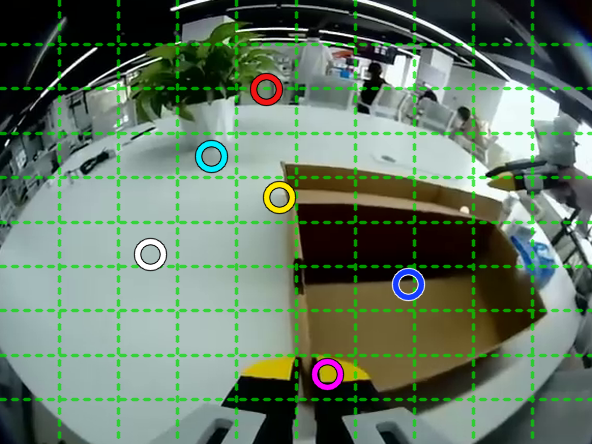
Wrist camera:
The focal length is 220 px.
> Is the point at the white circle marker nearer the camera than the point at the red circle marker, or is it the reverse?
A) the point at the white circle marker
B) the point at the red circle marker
A) the point at the white circle marker
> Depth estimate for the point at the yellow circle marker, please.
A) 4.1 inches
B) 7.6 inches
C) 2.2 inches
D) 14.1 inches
D) 14.1 inches
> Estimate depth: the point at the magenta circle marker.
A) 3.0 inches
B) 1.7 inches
A) 3.0 inches
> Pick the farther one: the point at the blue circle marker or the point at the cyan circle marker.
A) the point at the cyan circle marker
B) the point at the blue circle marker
A) the point at the cyan circle marker
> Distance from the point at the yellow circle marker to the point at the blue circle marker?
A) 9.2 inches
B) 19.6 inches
A) 9.2 inches
